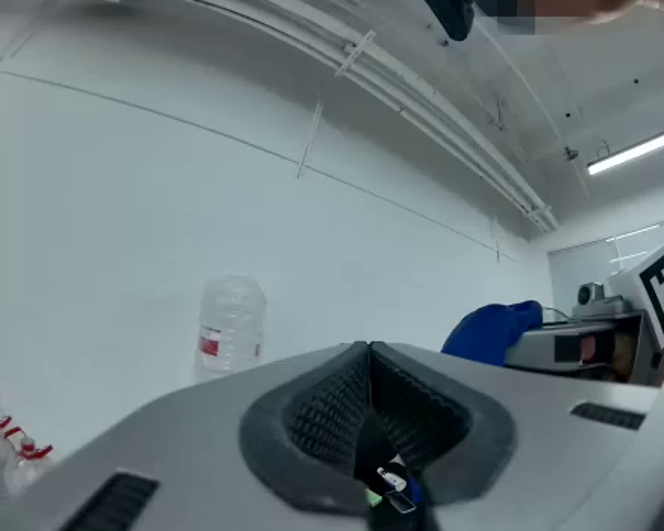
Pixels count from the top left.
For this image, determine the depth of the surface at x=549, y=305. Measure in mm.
Approx. 2431 mm
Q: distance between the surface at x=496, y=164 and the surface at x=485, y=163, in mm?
Approx. 127 mm
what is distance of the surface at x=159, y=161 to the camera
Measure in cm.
Approx. 95.2 cm
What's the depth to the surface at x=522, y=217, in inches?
Approx. 113.0 in
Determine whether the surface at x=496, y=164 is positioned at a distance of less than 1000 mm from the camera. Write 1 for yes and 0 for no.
0
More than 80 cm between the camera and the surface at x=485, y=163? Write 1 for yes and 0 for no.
1
